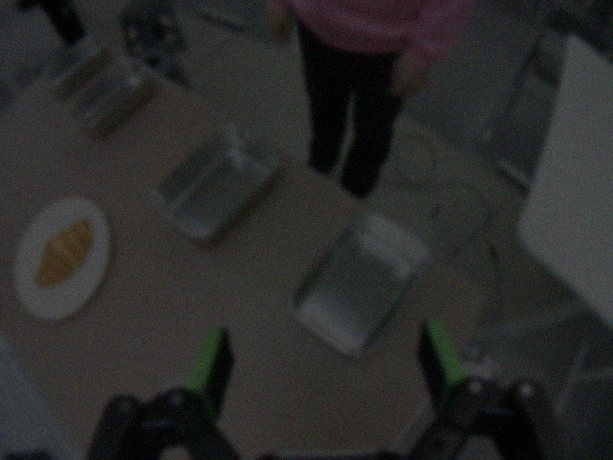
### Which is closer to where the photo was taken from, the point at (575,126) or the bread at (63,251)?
the bread at (63,251)

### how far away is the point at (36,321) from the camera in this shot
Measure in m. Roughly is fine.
around 0.45m

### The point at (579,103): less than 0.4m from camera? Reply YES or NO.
NO

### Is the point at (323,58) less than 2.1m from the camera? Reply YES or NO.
YES

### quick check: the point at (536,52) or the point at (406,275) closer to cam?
the point at (406,275)

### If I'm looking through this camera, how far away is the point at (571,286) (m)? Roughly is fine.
around 0.50m

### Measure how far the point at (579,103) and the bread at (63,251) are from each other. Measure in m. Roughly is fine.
around 1.26m

